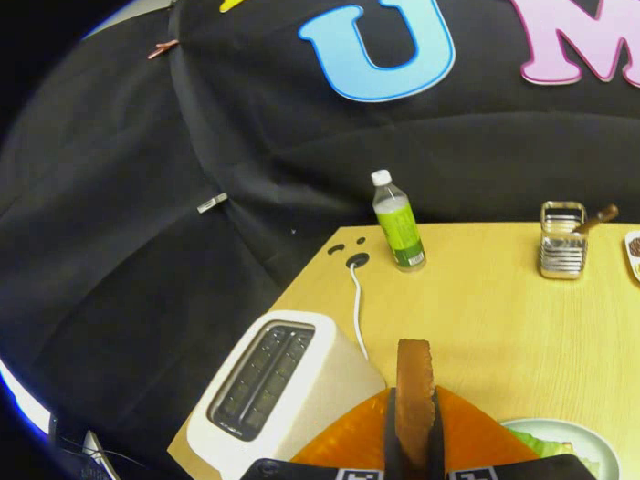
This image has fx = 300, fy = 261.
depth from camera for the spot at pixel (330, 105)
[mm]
Around 658 mm
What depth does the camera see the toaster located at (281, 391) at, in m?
Around 0.221 m
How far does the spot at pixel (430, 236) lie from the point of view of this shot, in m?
Around 0.644 m
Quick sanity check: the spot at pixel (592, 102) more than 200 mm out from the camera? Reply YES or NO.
YES
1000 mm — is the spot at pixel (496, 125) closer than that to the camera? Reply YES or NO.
YES
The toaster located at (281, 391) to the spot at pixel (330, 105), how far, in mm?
Around 672 mm
